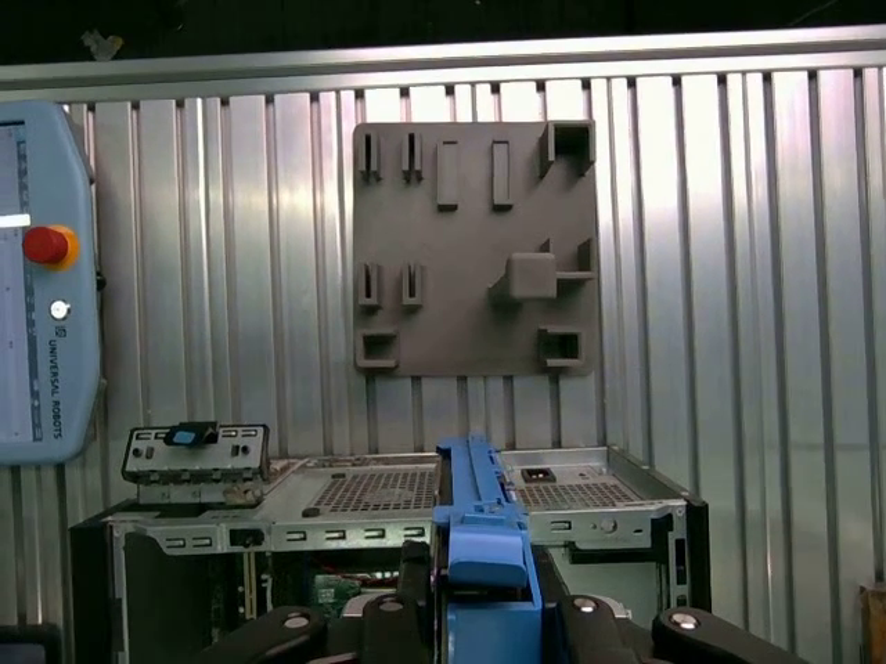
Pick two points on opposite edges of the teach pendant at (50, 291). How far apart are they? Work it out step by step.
True span ~ 28.9 cm
Opposite edges: (50, 104), (50, 462)
Span in the image = 462 - 104 = 358 px
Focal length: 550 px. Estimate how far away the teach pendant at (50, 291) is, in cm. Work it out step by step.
Depth = focal length * true span / span in the image = 550 * 28.9 / 358 = 44.4 cm
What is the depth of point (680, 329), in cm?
47.6
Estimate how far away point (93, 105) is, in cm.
48.1
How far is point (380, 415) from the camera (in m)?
0.475
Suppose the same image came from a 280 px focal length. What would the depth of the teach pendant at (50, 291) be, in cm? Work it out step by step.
Depth = focal length * true span / span in the image = 280 * 28.9 / 358 = 22.6 cm
